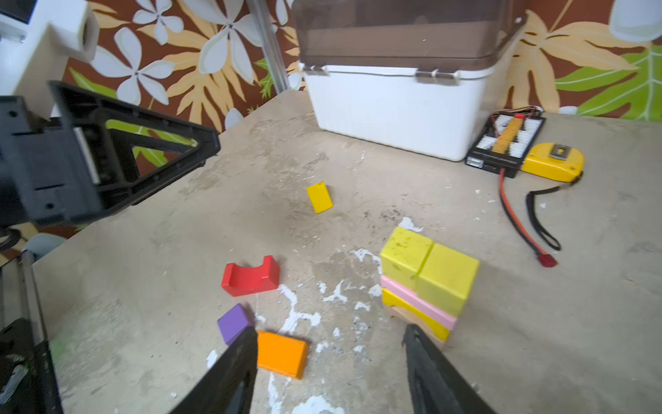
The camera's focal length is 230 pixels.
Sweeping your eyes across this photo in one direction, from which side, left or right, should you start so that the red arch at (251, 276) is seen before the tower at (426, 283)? left
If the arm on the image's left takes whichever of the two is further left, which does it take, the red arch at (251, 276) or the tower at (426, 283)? the red arch
